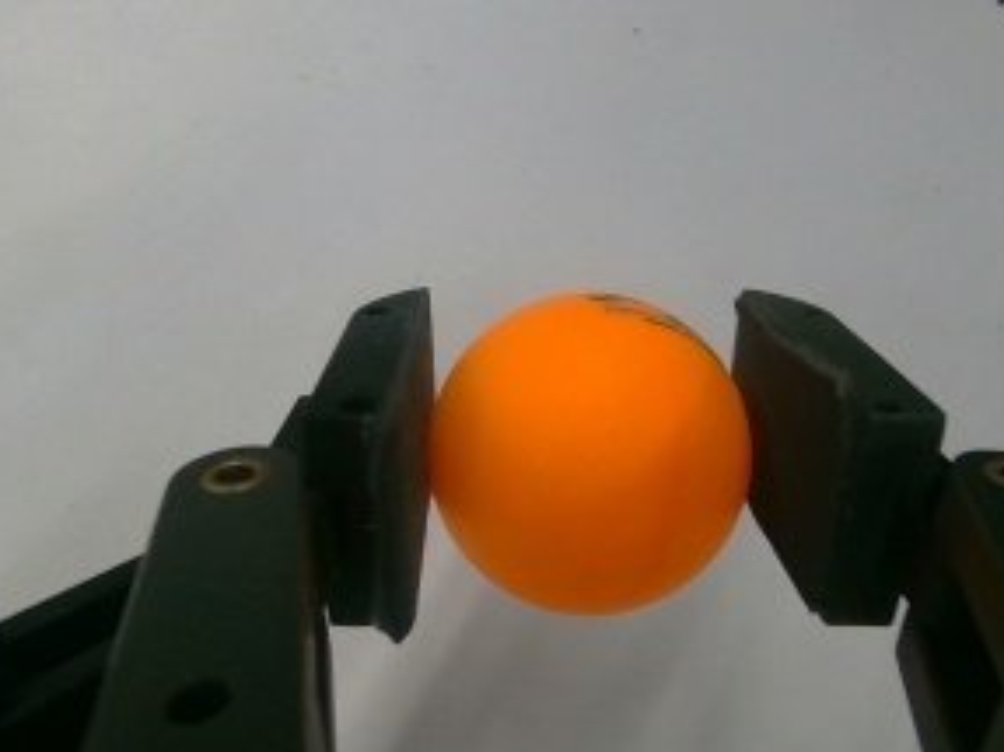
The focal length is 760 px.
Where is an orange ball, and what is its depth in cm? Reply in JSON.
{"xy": [589, 456], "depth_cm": 8.2}
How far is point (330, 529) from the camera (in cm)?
8.1
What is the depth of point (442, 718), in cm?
14.2
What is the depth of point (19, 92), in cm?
19.2
